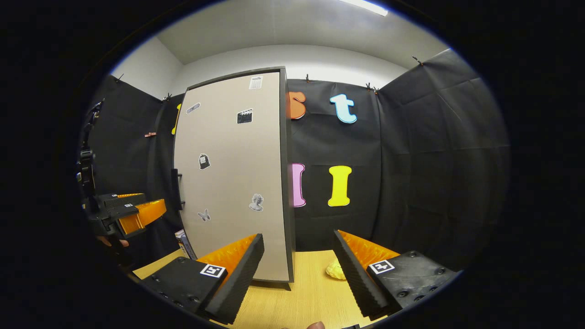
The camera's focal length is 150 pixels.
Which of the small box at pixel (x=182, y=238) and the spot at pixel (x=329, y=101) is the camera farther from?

spot at pixel (x=329, y=101)

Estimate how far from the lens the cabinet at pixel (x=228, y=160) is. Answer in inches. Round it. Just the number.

14

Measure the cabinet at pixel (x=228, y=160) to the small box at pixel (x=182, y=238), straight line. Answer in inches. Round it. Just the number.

18

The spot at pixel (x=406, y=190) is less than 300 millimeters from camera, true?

no

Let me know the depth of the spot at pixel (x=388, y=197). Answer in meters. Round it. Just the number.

0.71

